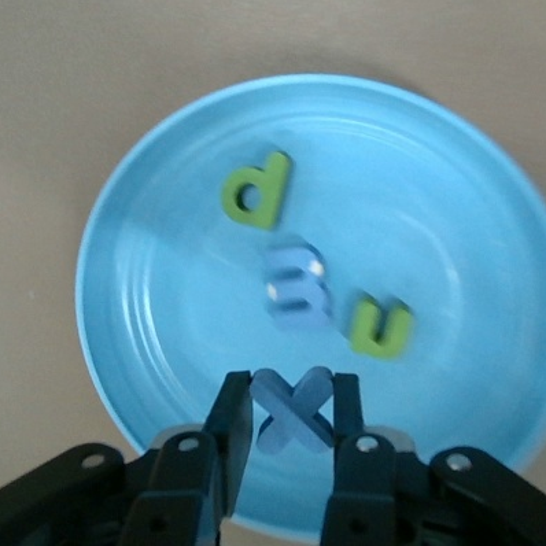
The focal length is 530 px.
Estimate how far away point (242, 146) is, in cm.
21.4
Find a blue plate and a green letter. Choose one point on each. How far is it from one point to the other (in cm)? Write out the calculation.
Blue plate: pixel (421, 217), depth ≈ 21.6 cm
Green letter: pixel (269, 179), depth ≈ 21.6 cm
Gap in the image plane ≈ 6.4 cm
Depth gap = 21.6 − 21.6 = 0.0 cm
Total distance = √(gap in the image plane² + depth gap²) = √(6.4² + 0.0²) = 6.4 cm
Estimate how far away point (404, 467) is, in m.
0.117
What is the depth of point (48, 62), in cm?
22.5
